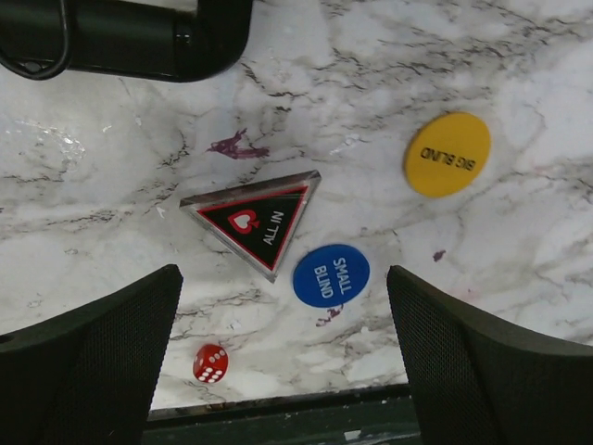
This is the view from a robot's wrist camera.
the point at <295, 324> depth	24.8cm
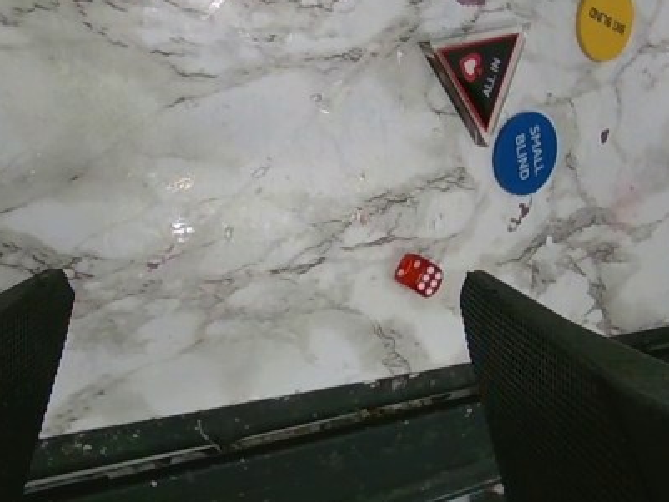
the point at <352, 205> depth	33.0cm
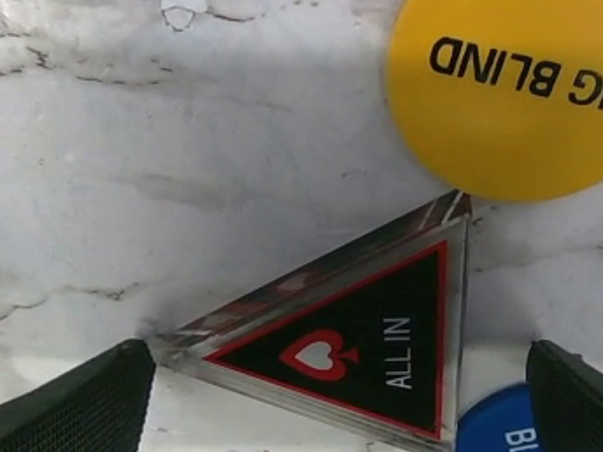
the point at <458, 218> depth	12.6cm
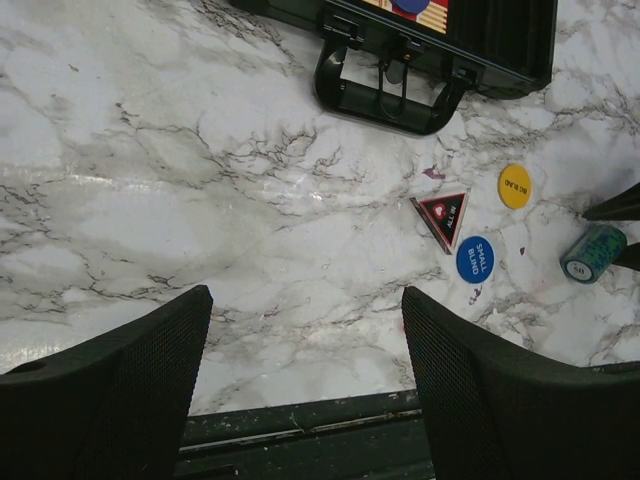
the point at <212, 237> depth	29.4cm
